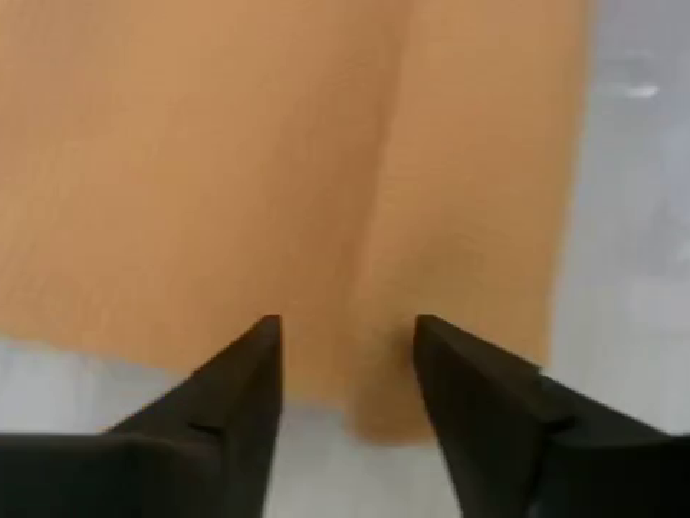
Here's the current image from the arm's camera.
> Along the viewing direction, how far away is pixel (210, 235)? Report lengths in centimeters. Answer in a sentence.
That's 15.0 cm.
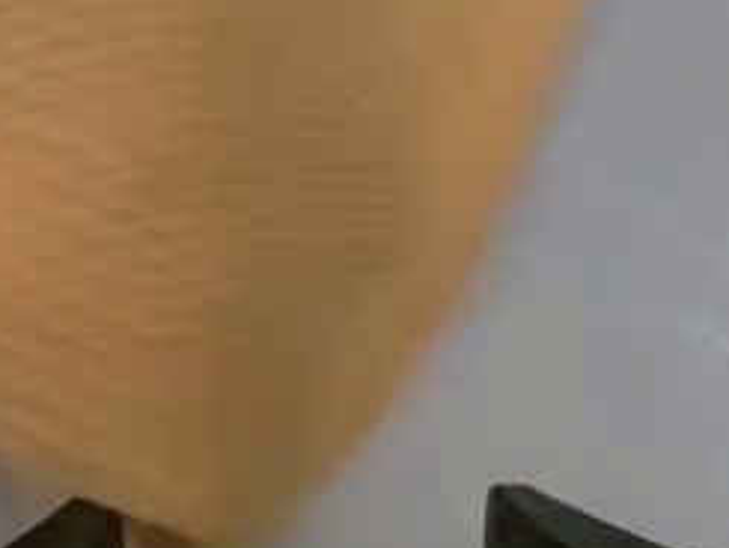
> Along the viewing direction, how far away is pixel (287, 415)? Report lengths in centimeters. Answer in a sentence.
That's 13.2 cm.
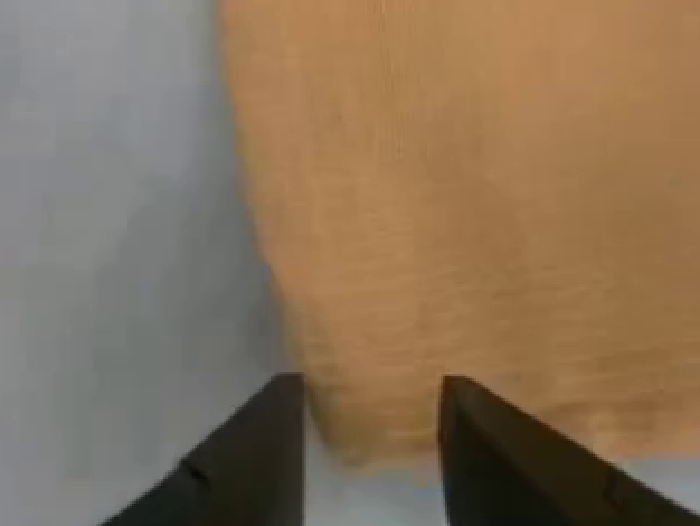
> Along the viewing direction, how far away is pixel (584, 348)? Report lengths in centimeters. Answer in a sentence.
That's 12.5 cm.
